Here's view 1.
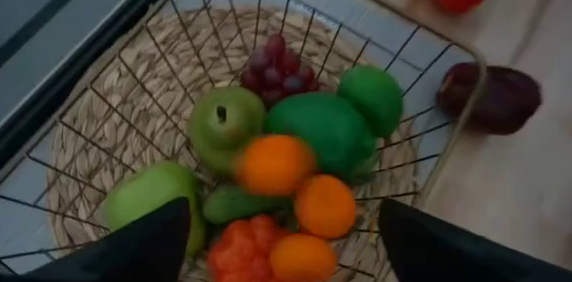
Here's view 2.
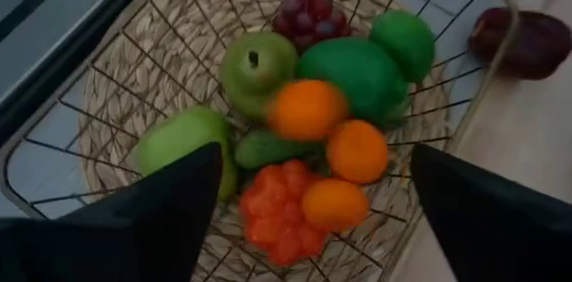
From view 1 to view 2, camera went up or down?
down
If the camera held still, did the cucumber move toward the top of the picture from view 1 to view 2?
yes
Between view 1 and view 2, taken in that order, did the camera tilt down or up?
down
